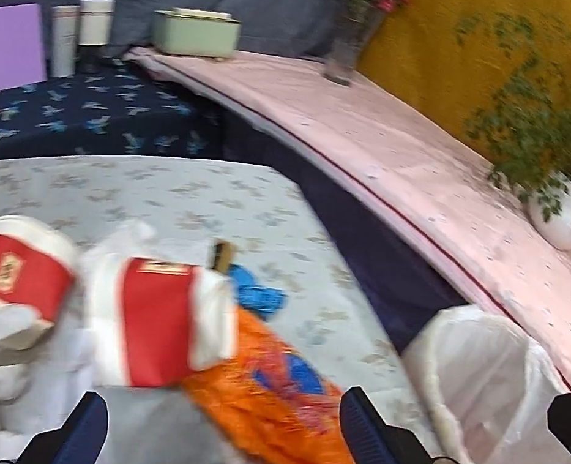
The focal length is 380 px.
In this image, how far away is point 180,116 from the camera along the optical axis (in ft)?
2.414

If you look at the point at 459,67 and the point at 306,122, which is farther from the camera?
the point at 459,67

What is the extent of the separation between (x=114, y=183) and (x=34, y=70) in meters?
0.587

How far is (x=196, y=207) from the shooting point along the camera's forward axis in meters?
0.399

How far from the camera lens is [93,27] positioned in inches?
29.84

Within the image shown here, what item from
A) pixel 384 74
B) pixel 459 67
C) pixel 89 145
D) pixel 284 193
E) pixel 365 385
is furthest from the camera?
pixel 384 74

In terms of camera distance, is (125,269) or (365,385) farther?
(365,385)

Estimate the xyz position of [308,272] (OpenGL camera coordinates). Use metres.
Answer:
(0.022, -0.039, -0.370)

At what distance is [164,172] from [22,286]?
10.00 inches

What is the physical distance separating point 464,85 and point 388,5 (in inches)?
12.32

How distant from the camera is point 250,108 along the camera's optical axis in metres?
0.641

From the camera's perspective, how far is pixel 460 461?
0.744 feet

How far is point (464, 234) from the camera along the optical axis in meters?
0.473

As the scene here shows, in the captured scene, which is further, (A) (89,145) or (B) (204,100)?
(B) (204,100)

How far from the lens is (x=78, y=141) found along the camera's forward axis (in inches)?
22.68

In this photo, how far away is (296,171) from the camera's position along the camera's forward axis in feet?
2.500

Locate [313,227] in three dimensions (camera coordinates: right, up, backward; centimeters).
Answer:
(3.2, 0.6, -44.0)

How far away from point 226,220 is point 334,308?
14.6 cm

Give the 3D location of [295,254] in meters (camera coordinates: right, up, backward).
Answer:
(0.010, -0.023, -0.385)

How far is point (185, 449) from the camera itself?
0.194 metres

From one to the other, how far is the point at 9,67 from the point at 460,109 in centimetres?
120.1

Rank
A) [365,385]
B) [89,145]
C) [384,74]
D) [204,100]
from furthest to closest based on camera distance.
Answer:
1. [384,74]
2. [204,100]
3. [89,145]
4. [365,385]

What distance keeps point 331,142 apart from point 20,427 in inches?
20.82
